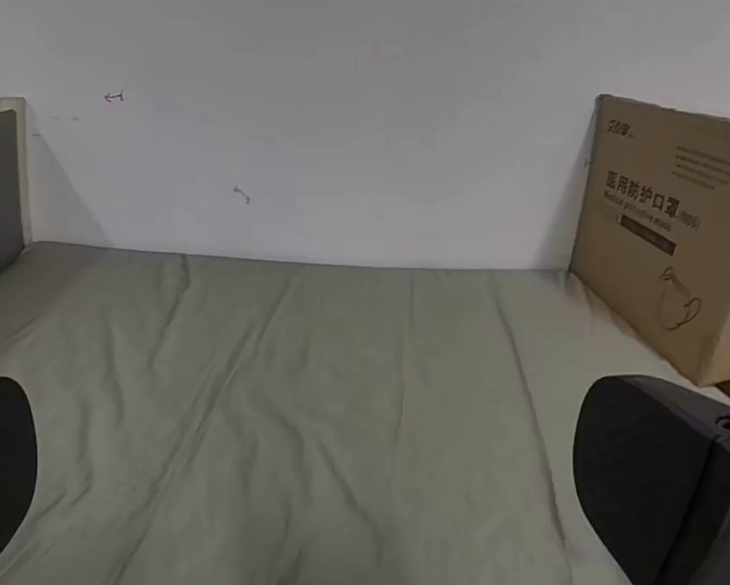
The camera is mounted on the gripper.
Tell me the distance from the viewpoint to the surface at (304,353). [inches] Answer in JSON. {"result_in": 34.8}
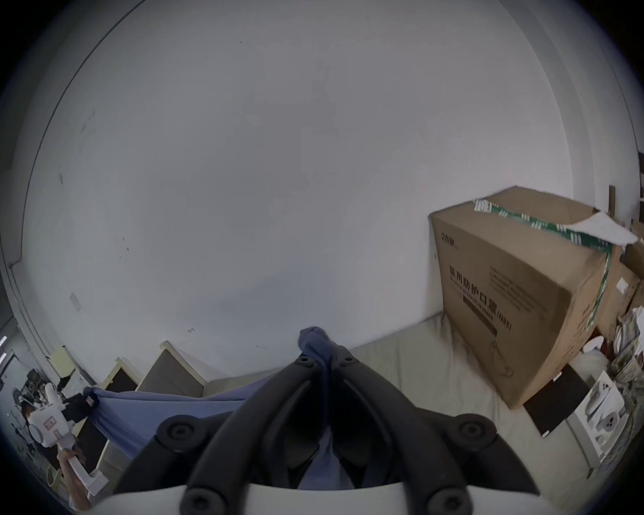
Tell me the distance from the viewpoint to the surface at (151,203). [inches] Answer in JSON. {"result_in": 26.5}
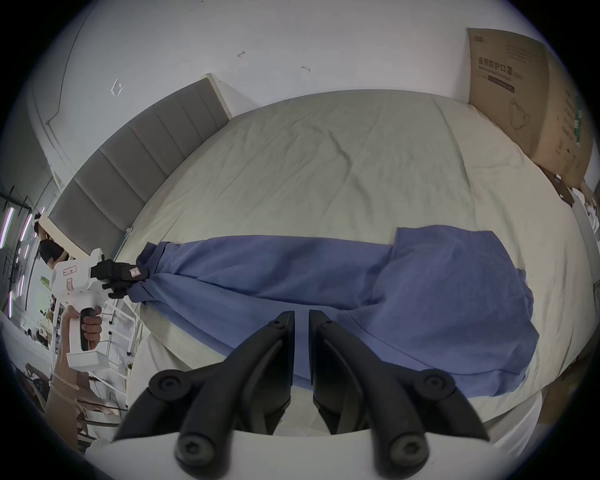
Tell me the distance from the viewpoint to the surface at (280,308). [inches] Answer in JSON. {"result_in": 7.3}
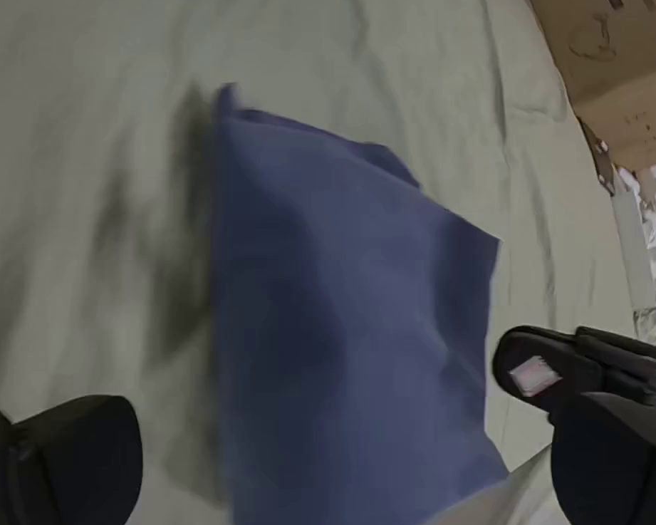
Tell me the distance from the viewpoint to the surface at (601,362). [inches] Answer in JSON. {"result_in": 6.6}
